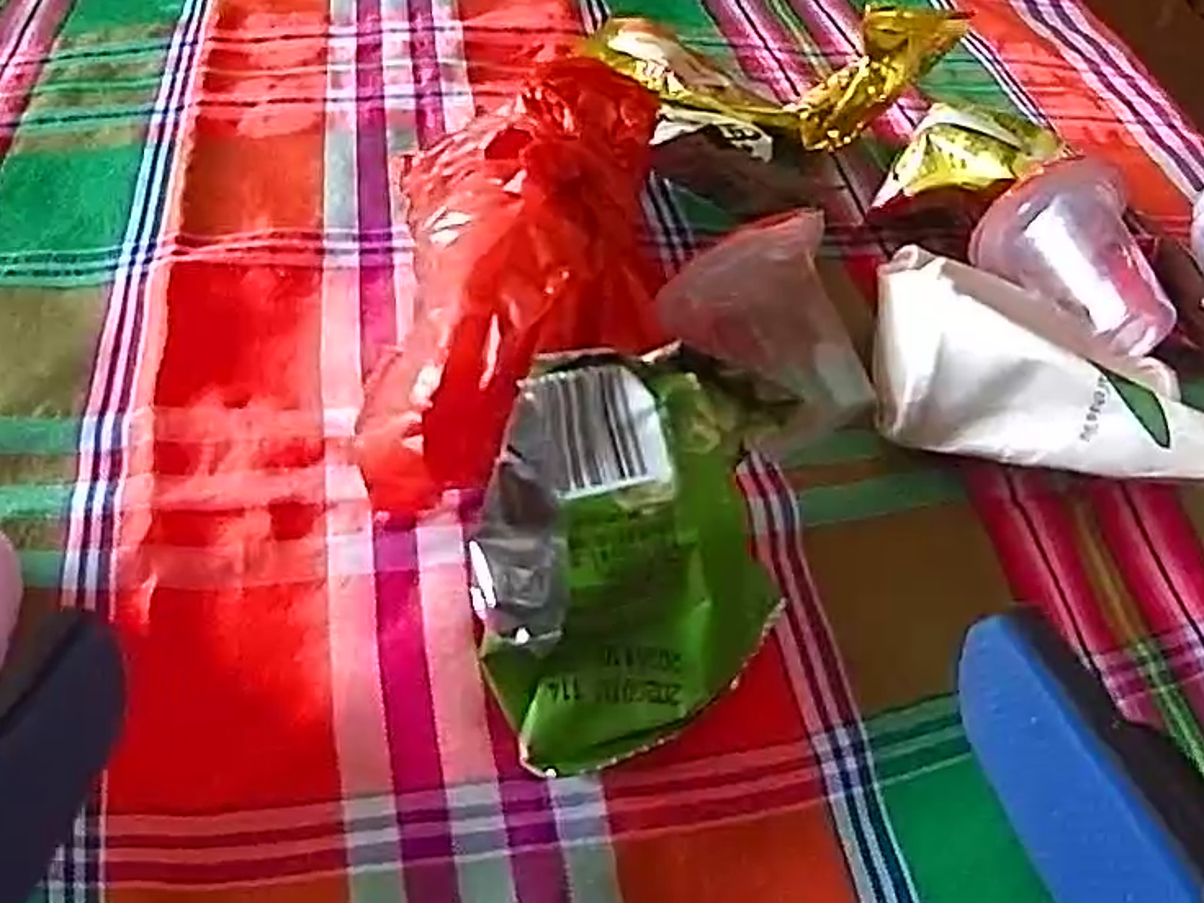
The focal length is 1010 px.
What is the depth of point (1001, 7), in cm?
39.7
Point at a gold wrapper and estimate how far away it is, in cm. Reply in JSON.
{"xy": [965, 148], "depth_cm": 23.8}
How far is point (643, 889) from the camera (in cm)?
14.1
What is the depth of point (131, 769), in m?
0.15
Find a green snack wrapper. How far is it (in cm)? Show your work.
Location: (620, 597)
Edge pixels: (472, 549), (764, 573)
Size in the image = sqrt((764 - 472)**2 + (573 - 549)**2) = 293 px
Physical size ~ 4.6 cm
Depth = focal length * physical size / size in the image = 1010 * 4.6 / 293 = 15.9 cm
